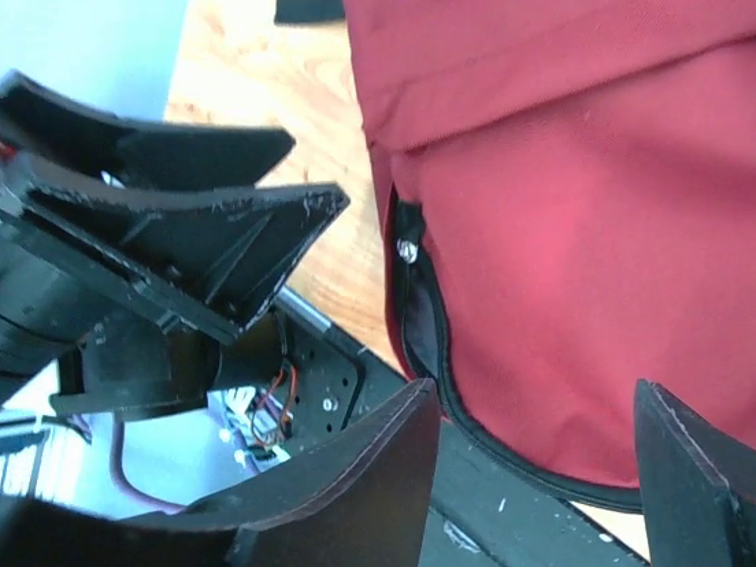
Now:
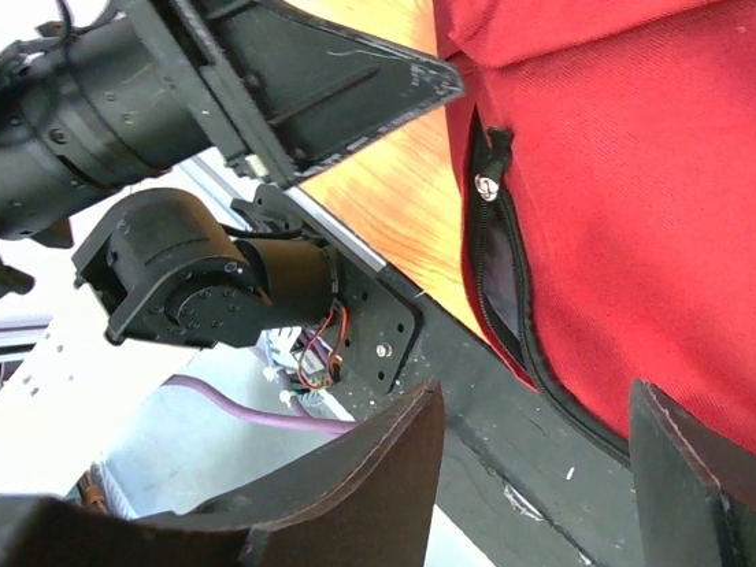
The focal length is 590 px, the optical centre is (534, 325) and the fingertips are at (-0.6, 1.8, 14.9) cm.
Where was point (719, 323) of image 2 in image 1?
[593, 349]
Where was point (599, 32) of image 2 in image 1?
[479, 120]
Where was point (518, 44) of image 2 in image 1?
[418, 131]
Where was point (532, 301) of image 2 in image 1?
[449, 346]
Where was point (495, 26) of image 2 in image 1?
[398, 118]
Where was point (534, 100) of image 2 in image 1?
[436, 175]
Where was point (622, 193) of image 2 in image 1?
[512, 246]
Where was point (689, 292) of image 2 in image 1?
[570, 324]
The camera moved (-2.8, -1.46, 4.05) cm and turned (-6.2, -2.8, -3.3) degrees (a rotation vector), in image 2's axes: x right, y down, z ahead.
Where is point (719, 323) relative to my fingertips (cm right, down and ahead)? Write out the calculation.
Match in image 1: (593, 349)
Lens distortion: small
Without the rotation = (593, 349) rotated by (6.2, 2.8, 3.3) degrees = (623, 289)
Disparity in x = 623 - 719 = -96 px
Pixels from centre = 623 - 534 = 89 px
Depth = (focal length * move right - pixels from centre * move ahead) / disparity = (590 * (-2.8) - 89 * 4.05) / (-96) = (-1652 - 360.45) / (-96) = -2012.45 / (-96) = 21.0 cm
Right of the camera = (x - centre x) * depth / focal length = (719 - 534) * 21.0 / 590 = 6.6 cm
Down from the camera = (y - centre y) * depth / focal length = (323 - 325) * 21.0 / 590 = -0.1 cm
Offset = (right, down, depth) - fingertips = (6.6, -0.1, 21.0) - (-0.6, 1.8, 14.9) = (7.2, -1.9, 6.1) cm
Between the fingers? no
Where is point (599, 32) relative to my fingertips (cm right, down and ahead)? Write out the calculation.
Match in image 1: (479, 120)
Lens distortion: small
Without the rotation = (479, 120) rotated by (6.2, 2.8, 3.3) degrees = (520, 44)
Disparity in x = 520 - 599 = -79 px
Pixels from centre = 520 - 534 = -14 px
Depth = (focal length * move right - pixels from centre * move ahead) / disparity = (590 * (-2.8) - (-14) * 4.05) / (-79) = (-1652 - (-56.7)) / (-79) = -1595.3 / (-79) = 20.2 cm
Right of the camera = (x - centre x) * depth / focal length = (599 - 534) * 20.2 / 590 = 2.2 cm
Down from the camera = (y - centre y) * depth / focal length = (32 - 325) * 20.2 / 590 = -10.0 cm
Offset = (right, down, depth) - fingertips = (2.2, -10.0, 20.2) - (-0.6, 1.8, 14.9) = (2.8, -11.8, 5.3) cm
Between the fingers? no
